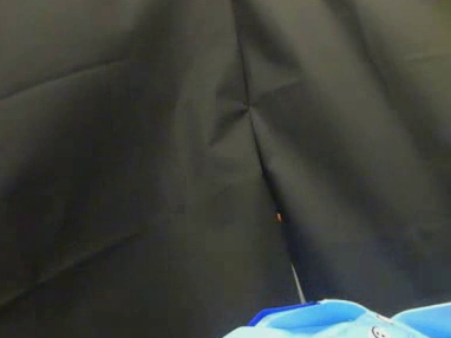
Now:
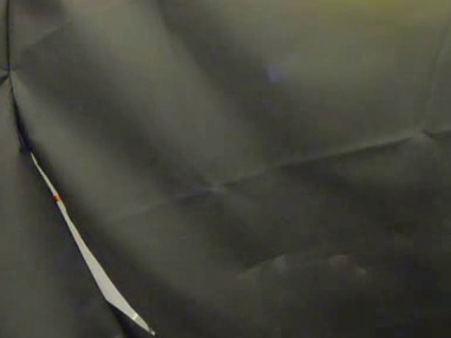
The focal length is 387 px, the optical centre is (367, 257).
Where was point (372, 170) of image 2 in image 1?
out of view
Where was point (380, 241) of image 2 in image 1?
out of view
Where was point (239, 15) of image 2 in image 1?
[443, 103]
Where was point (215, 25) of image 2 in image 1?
[424, 108]
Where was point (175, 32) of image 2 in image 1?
[392, 108]
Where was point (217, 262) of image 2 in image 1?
[397, 292]
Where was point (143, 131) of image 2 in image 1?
[360, 182]
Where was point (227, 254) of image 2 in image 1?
[406, 286]
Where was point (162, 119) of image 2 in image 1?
[377, 175]
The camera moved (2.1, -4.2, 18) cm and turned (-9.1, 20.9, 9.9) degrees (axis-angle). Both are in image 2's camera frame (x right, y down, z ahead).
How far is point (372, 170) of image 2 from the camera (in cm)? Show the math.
Match in image 1: out of view, so can't triangulate
Depth by eye: about 58.0 cm
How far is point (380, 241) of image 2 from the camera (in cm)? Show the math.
Match in image 1: out of view, so can't triangulate
Depth by eye: about 64.6 cm
